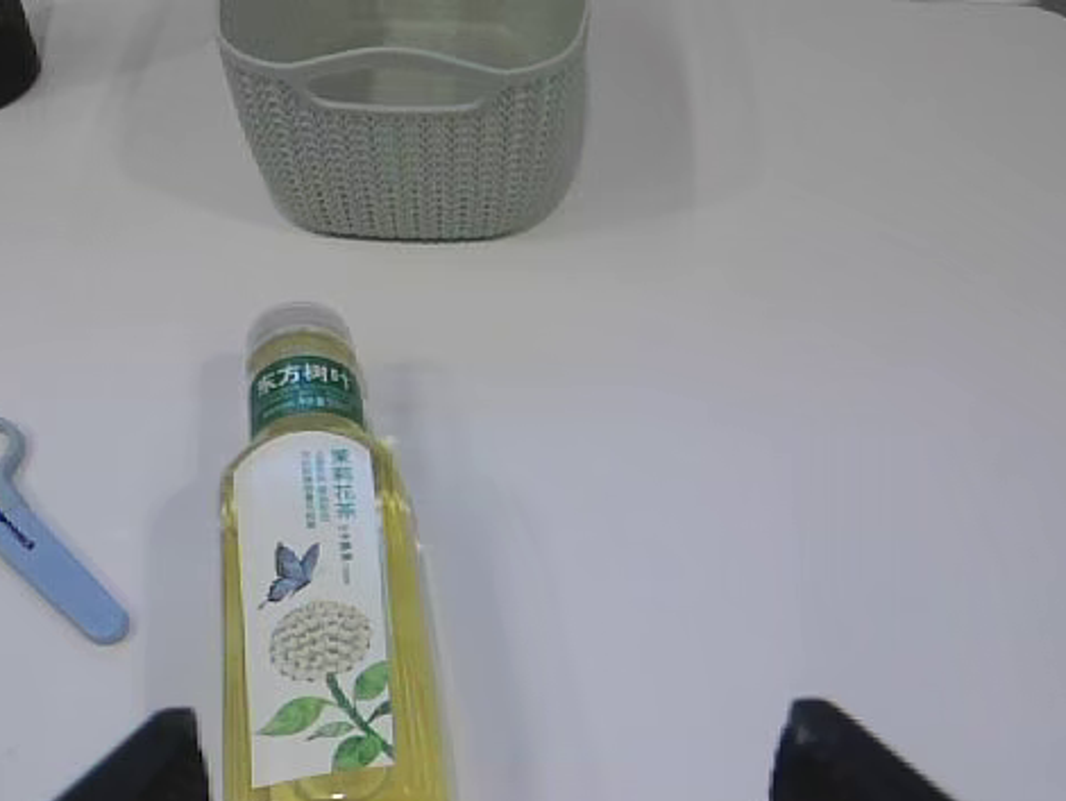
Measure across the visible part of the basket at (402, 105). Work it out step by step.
Actual size ≈ 14.5 cm
Opposite edges: (239, 121), (584, 121)
Size in pixels = 584 - 239 = 345 px
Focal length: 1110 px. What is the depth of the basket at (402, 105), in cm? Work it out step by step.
Distance from the camera = focal length * actual size / size in pixels = 1110 * 14.5 / 345 = 46.7 cm
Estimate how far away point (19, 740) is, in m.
0.358
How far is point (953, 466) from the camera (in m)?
0.432
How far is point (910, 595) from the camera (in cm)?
39.6
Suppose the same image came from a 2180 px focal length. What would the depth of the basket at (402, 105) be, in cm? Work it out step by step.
Distance from the camera = focal length * actual size / size in pixels = 2180 * 14.5 / 345 = 91.6 cm
